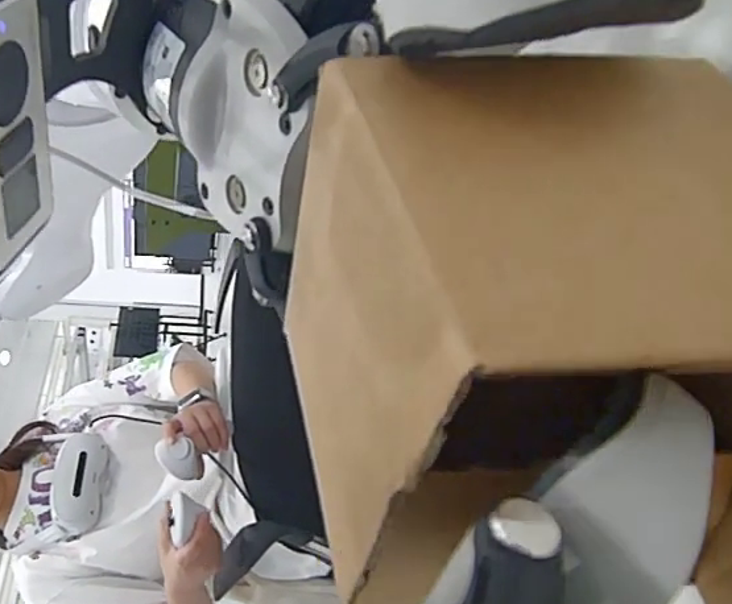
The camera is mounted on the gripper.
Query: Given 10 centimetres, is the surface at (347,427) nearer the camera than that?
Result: no
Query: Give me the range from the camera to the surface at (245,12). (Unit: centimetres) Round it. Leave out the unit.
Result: 16
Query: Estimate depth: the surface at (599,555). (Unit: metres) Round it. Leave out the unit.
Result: 0.08
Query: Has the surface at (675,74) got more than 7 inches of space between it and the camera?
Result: no
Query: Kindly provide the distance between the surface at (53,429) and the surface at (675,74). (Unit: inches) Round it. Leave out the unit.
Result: 41
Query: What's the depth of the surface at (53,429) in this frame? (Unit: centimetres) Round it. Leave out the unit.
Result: 97
